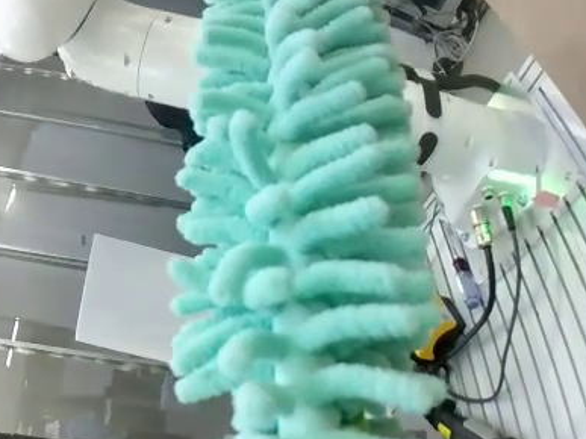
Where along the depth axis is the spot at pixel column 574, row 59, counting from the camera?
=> The spot at pixel column 574, row 59 sits about 49.4 cm away.
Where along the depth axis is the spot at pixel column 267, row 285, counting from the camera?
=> The spot at pixel column 267, row 285 sits about 11.2 cm away.
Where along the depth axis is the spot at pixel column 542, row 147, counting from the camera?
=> The spot at pixel column 542, row 147 sits about 60.3 cm away.
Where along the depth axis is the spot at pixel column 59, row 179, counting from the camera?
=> The spot at pixel column 59, row 179 sits about 295.7 cm away.
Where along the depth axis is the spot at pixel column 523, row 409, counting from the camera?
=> The spot at pixel column 523, row 409 sits about 56.8 cm away.
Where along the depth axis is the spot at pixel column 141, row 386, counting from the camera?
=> The spot at pixel column 141, row 386 sits about 242.7 cm away.
